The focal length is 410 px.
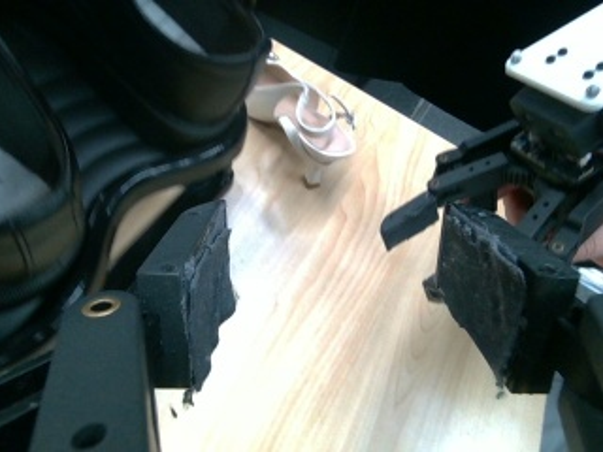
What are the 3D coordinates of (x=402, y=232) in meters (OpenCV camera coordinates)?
(0.063, 0.004, 0.257)

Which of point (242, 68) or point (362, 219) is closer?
point (242, 68)

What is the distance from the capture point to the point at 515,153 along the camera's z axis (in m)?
0.245

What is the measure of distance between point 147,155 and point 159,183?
0.067ft

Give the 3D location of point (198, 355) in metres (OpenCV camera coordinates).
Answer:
(-0.021, 0.026, 0.081)

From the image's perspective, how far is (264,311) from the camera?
0.352 metres

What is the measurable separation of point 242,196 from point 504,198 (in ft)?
0.785

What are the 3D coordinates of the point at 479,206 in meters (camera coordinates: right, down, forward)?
(0.116, -0.013, 0.269)

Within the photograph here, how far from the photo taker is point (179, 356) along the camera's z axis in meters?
0.076

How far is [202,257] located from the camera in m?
0.083

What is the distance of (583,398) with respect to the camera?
0.223ft

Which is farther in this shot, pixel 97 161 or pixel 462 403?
pixel 462 403

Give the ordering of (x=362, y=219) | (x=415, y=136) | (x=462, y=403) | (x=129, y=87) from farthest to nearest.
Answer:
(x=415, y=136) > (x=362, y=219) > (x=462, y=403) > (x=129, y=87)

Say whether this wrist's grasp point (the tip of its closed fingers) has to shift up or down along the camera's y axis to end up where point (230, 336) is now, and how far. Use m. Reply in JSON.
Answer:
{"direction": "down", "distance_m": 0.082}

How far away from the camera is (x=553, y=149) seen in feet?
0.765

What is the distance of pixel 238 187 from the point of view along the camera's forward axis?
0.417 meters

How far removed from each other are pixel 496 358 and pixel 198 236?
0.066m

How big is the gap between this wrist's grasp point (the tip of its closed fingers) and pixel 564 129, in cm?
16.2

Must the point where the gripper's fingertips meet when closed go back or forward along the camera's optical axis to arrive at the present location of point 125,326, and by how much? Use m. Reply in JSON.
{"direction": "back", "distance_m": 0.050}

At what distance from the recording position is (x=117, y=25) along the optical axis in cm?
22.9

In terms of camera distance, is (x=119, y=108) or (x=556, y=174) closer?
(x=556, y=174)

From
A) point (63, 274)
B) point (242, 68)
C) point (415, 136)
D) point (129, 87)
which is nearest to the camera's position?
point (63, 274)

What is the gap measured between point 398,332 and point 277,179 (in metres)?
0.195

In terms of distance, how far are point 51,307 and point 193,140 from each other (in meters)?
0.133

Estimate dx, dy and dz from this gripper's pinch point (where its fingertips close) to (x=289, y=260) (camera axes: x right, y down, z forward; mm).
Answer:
(-19, 25, 272)

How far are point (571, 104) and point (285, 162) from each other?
0.968ft

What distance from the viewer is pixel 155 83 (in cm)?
24.2
